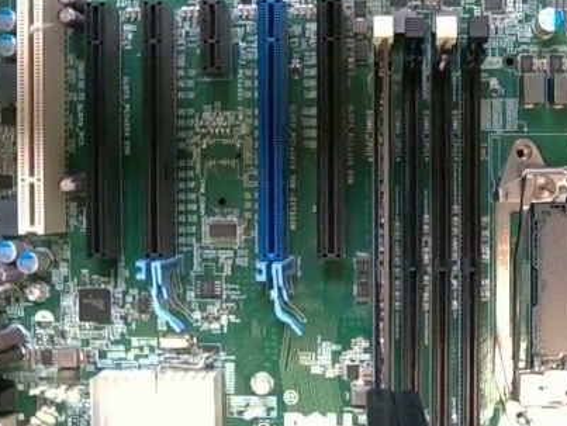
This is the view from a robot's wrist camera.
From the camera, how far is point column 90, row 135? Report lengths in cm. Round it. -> About 20 cm.
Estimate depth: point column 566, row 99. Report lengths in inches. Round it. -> That's 7 in.
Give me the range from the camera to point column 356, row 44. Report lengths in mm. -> About 194 mm from the camera.
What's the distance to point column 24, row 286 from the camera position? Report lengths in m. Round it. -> About 0.22 m from the camera.
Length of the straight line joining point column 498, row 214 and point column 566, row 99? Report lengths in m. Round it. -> Looks like 0.05 m.
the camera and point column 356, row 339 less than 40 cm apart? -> Yes.
